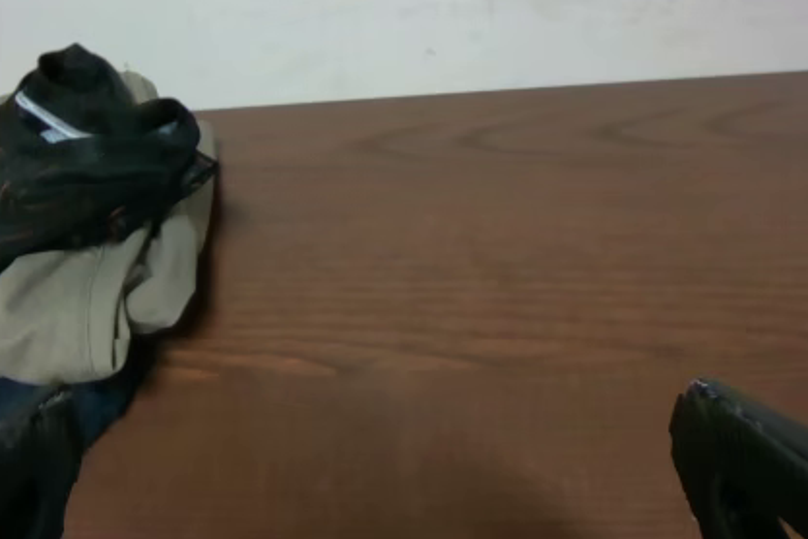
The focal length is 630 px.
the cloth at [39, 328] horizontal side vs hand: left
